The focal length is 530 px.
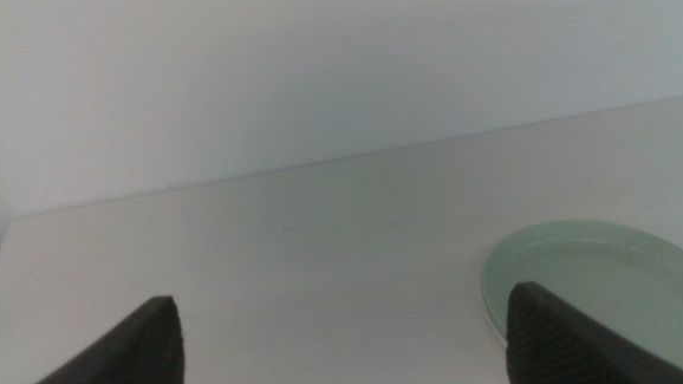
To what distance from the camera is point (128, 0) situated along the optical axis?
0.516m

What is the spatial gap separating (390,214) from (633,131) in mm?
368

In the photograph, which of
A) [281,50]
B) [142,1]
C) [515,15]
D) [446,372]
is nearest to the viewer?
[446,372]

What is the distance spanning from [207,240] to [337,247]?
13.8 centimetres

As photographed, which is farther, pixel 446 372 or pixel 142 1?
pixel 142 1

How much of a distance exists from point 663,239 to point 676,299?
9.4 centimetres

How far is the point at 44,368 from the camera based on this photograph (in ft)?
1.421

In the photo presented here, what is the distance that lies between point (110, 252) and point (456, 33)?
449mm

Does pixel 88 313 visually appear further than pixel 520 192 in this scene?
No

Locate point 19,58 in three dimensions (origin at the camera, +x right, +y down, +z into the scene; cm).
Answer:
(-31.5, -13.1, 52.0)

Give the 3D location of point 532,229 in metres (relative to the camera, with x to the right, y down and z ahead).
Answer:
(0.192, 0.038, 0.543)

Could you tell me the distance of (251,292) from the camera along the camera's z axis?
495 mm

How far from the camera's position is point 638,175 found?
2.058ft

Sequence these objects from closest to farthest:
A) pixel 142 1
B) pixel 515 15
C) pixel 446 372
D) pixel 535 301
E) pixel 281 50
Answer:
1. pixel 535 301
2. pixel 446 372
3. pixel 142 1
4. pixel 281 50
5. pixel 515 15

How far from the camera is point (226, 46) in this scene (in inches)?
22.12

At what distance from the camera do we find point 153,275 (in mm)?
518

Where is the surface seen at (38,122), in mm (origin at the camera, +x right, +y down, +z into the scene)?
(-316, -73, 556)

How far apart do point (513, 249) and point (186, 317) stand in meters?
0.312

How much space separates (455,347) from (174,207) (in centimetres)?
35.4

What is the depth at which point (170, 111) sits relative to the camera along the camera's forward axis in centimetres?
58.3

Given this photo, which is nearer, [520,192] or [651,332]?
[651,332]

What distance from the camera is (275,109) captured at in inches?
24.08

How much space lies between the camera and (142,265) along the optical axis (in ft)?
1.747
